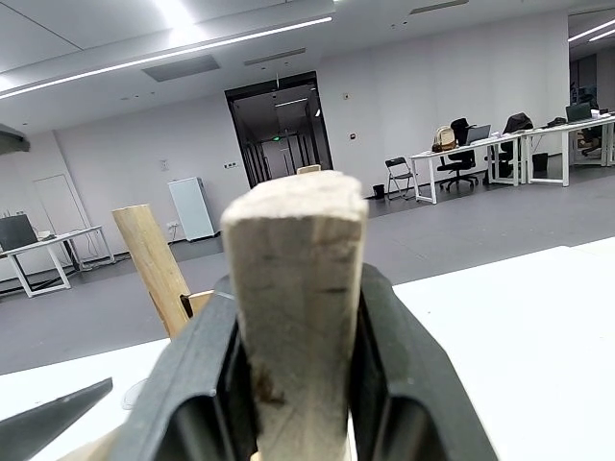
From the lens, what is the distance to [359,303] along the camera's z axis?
0.069 metres

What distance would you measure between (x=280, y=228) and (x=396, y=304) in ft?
0.110

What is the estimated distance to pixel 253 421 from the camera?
0.068m

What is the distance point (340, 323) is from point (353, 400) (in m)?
0.023

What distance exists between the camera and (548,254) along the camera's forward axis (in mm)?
399

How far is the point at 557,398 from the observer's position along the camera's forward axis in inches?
8.26

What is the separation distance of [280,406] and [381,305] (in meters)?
0.033

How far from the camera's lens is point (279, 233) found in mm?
56

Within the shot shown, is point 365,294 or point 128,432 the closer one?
point 128,432

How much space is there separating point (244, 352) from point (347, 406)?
0.028 metres

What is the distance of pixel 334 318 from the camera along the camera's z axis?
60 mm

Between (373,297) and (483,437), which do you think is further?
(373,297)

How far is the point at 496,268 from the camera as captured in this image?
1.295ft

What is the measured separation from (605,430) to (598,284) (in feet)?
0.656

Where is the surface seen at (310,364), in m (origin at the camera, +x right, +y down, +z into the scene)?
(0.001, 0.025, 0.063)

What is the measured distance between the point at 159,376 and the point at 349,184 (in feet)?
0.181

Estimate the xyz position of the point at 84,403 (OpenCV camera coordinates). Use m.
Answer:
(-0.128, 0.091, 0.168)

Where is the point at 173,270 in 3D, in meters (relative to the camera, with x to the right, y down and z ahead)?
(-0.099, 0.017, 0.217)

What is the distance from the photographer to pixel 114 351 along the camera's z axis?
15.86 inches

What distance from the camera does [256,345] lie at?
6.1 cm
